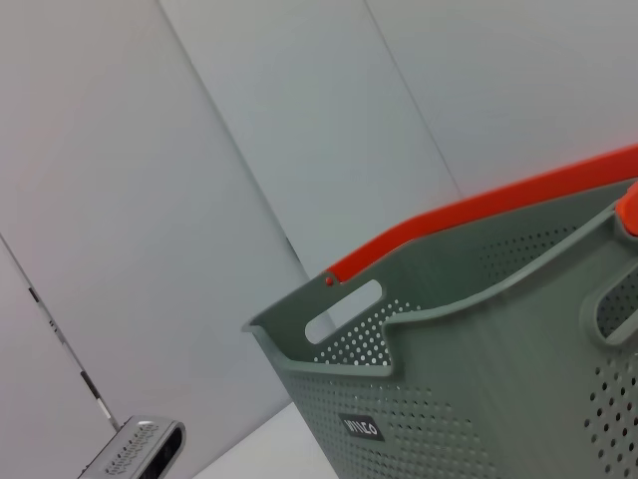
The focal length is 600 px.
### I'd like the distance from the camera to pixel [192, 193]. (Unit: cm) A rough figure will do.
roughly 94 cm

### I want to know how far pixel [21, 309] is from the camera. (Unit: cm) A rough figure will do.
roughly 83 cm

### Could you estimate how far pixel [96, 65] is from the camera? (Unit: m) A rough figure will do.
roughly 0.90 m

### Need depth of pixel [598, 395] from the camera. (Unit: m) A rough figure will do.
roughly 0.33 m

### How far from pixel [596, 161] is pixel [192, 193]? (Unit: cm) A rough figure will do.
roughly 62 cm

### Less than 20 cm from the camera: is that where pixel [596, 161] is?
no

